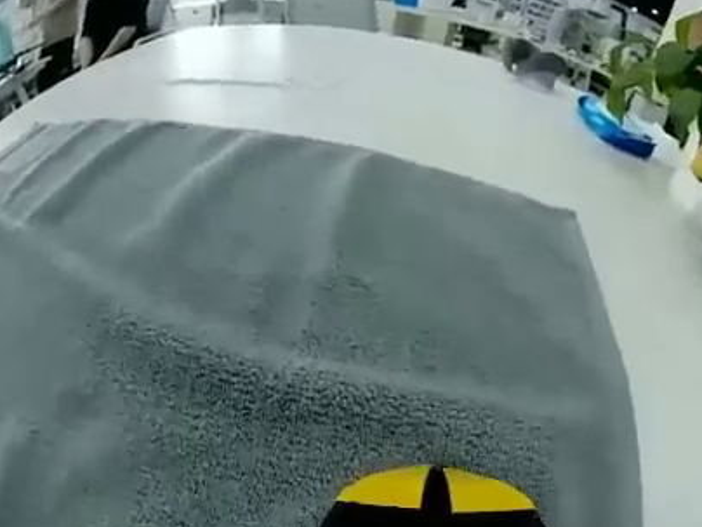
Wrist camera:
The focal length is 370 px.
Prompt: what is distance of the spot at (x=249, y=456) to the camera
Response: 11 cm.

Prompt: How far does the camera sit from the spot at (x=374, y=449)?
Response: 11 cm.

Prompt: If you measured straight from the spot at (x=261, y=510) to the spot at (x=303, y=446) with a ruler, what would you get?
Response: 3 cm.

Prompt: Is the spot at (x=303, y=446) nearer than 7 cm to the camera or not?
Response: No.

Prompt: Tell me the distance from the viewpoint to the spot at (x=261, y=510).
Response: 9 cm.

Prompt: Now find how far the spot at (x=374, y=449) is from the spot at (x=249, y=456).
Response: 4 cm.

